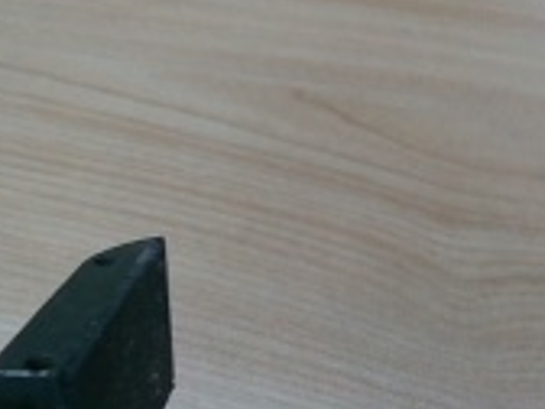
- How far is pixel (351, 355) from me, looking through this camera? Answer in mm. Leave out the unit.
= 151
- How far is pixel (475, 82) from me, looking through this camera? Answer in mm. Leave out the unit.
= 196
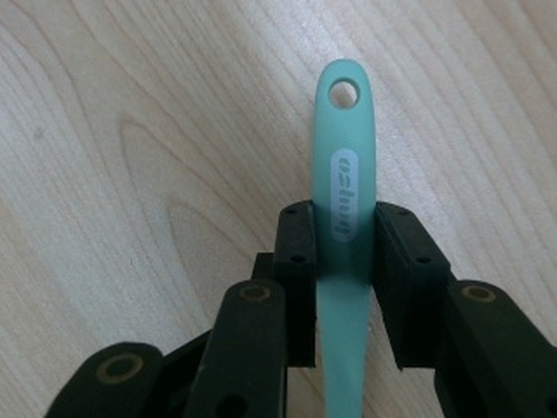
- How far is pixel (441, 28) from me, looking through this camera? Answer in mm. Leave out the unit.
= 107
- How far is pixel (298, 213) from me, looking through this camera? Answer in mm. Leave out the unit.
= 92
